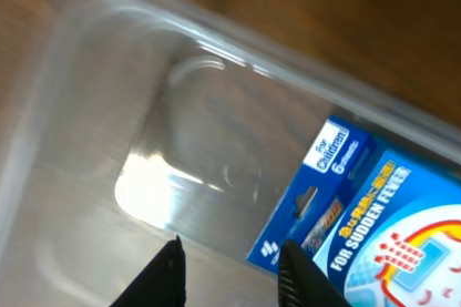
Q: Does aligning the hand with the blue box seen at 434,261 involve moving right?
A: yep
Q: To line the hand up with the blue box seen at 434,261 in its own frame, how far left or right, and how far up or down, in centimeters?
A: right: 9 / down: 5
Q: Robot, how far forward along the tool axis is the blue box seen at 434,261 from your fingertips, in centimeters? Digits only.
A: 5
